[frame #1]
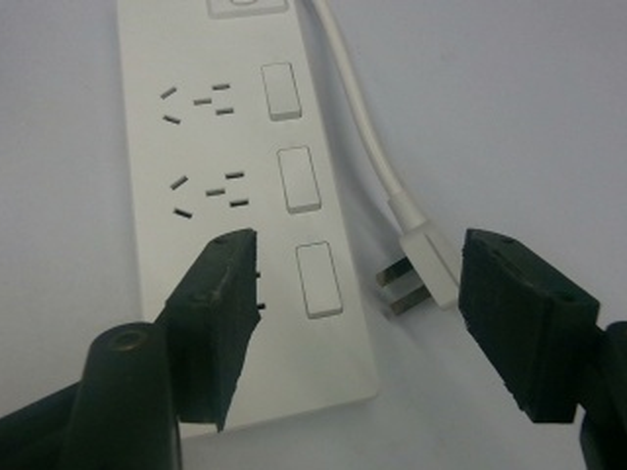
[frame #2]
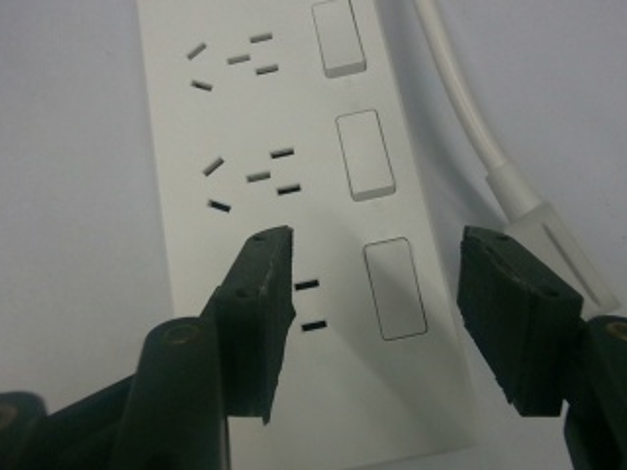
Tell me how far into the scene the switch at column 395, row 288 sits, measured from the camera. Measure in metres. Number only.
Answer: 0.128
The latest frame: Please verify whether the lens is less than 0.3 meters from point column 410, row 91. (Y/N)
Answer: Y
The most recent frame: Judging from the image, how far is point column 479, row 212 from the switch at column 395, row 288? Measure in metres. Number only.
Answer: 0.050
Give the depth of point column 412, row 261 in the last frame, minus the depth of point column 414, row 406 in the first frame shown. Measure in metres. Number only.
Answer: -0.055
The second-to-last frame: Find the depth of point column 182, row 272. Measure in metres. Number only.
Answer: 0.169
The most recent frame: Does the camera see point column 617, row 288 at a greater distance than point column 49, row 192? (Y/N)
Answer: N
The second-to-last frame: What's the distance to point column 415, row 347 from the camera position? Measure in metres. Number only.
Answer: 0.190
